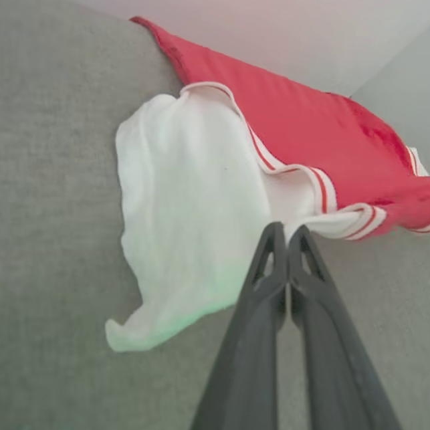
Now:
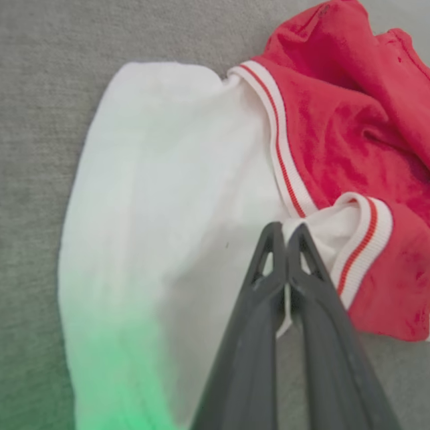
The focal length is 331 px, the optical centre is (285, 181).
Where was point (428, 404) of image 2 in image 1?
out of view
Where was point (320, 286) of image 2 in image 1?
on the gripper
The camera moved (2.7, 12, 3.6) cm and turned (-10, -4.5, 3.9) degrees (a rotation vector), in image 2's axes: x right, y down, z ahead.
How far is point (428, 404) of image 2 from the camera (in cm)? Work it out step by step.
Match in image 1: out of view, so can't triangulate
Depth by eye ≈ 16.4 cm
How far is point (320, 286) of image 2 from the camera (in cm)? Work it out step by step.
Match in image 1: it moves with the camera, so can't triangulate
Depth by eye ≈ 7.7 cm
